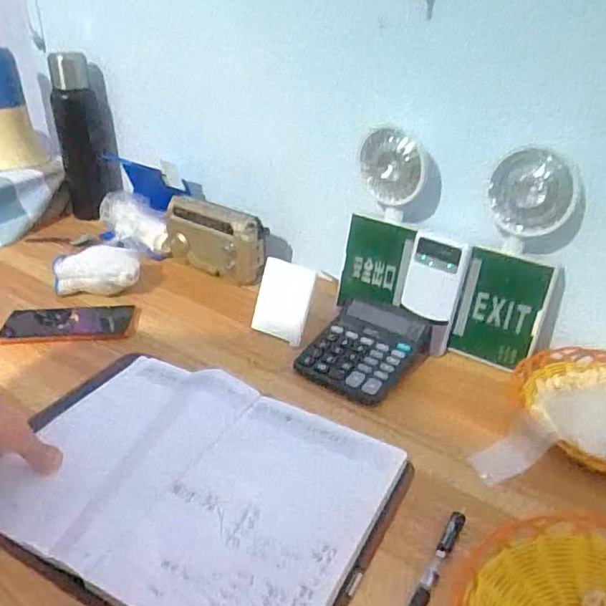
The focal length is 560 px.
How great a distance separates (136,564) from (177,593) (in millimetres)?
41

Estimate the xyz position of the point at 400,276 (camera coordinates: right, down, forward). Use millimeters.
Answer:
(124, -34, 715)

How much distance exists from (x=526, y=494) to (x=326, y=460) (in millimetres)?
186

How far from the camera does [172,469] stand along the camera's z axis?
513 mm

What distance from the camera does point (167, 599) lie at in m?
0.407

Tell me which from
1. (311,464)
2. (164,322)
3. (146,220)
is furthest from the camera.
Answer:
(146,220)

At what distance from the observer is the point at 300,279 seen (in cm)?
71.5

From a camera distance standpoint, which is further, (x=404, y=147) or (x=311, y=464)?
(x=404, y=147)

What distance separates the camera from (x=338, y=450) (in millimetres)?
541

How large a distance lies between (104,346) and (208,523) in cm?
32.6

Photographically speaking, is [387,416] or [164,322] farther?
[164,322]

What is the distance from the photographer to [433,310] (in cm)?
68.9

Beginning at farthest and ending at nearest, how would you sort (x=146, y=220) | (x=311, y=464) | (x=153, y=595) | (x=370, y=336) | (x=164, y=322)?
(x=146, y=220) → (x=164, y=322) → (x=370, y=336) → (x=311, y=464) → (x=153, y=595)

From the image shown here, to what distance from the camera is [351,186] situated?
0.753 metres

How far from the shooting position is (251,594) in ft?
1.340

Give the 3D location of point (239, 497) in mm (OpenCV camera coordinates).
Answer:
(-55, 169, 486)

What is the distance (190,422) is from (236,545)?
157 millimetres

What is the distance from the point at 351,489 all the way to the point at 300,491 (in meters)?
0.045

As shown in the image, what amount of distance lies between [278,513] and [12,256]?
702mm

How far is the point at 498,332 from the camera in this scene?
67.1 centimetres

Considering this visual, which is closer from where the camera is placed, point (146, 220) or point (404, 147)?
point (404, 147)

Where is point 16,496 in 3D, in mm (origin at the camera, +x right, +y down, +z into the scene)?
(-256, 172, 498)

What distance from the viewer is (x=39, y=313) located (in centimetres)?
76.4
